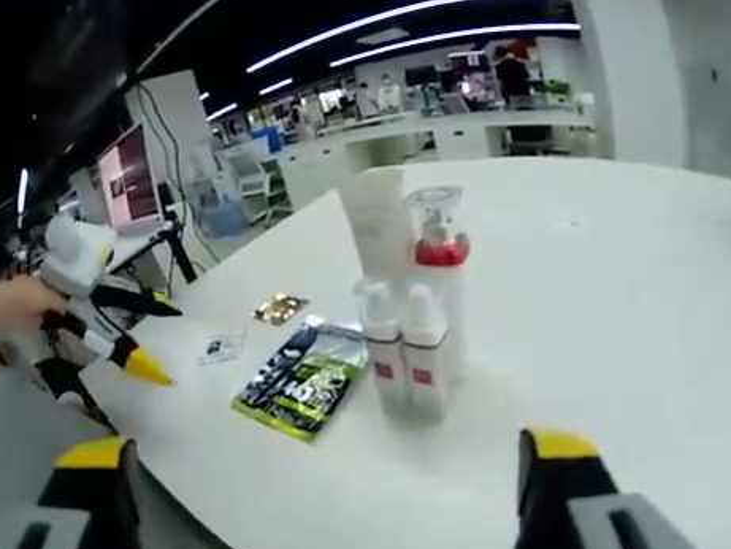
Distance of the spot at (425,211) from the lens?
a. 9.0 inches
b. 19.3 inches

a

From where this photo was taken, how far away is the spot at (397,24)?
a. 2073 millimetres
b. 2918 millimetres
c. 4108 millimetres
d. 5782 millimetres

c

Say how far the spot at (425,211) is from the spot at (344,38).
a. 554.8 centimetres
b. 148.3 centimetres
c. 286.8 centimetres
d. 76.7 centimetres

a

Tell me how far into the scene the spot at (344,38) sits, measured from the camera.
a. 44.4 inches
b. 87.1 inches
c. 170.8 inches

c

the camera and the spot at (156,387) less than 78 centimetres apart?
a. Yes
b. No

a

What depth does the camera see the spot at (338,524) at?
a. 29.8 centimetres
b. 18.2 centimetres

b

